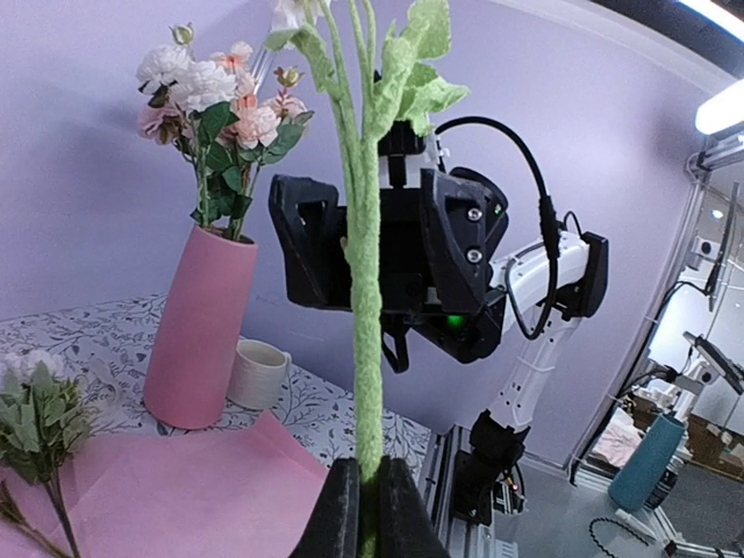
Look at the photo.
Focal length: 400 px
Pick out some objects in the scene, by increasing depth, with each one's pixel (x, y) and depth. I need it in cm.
white flower with green leaves: [199, 86], 37.0 cm
white flower with green leaves: [159, 68], 37.2 cm
pink and white flower bouquet: [210, 109], 38.7 cm
pink wrapping paper: [251, 493], 42.0 cm
pink vase: [193, 352], 45.5 cm
white mug: [259, 370], 58.5 cm
teal vase: [631, 487], 61.4 cm

